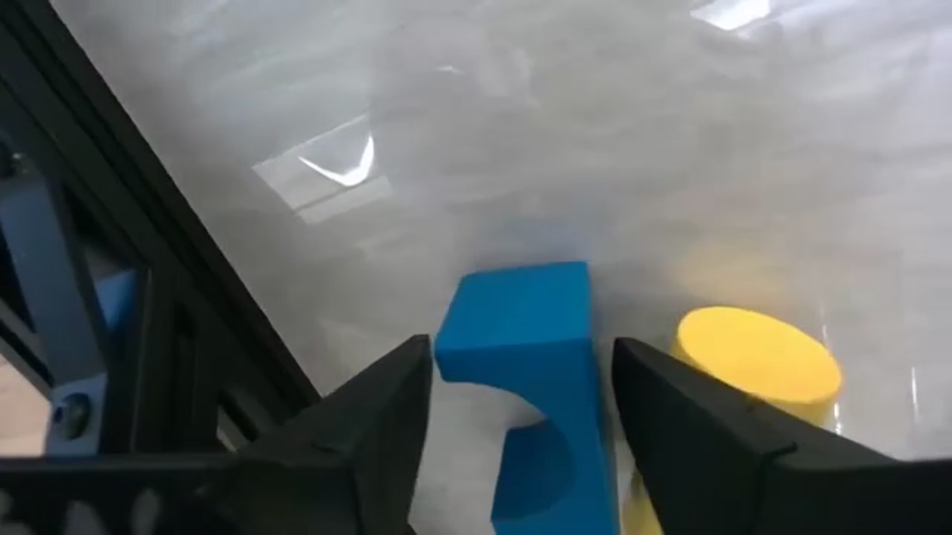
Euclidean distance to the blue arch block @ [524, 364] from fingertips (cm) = 1.5
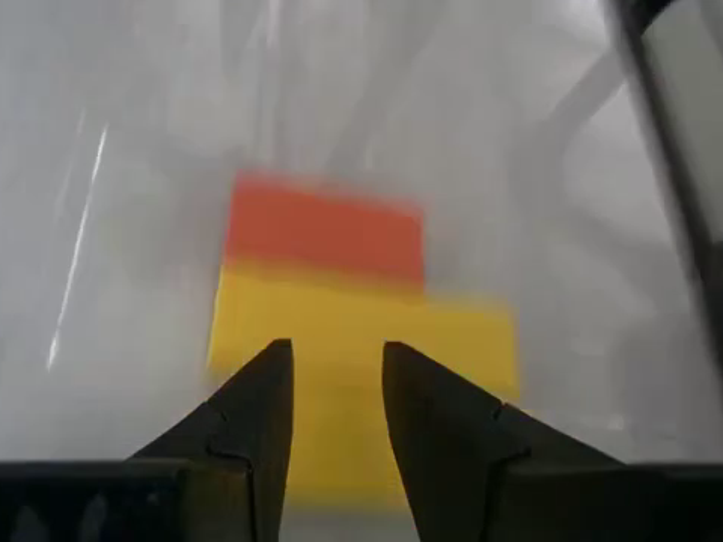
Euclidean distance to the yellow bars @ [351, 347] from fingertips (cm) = 3.9
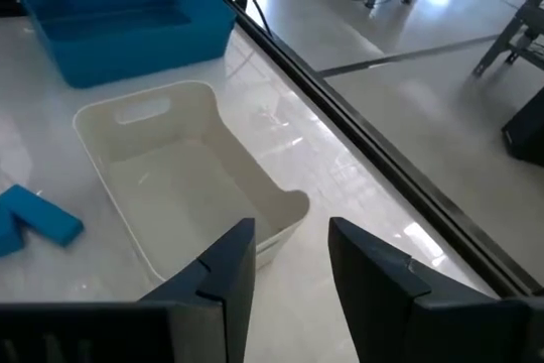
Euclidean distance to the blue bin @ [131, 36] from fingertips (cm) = 38.4
